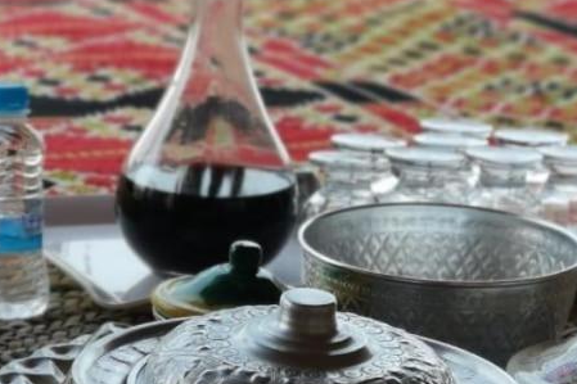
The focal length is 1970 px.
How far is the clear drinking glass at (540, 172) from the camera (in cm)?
141.1
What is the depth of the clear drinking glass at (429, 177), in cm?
133.8
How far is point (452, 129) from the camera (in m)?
1.425
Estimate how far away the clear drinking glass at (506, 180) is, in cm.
135.2
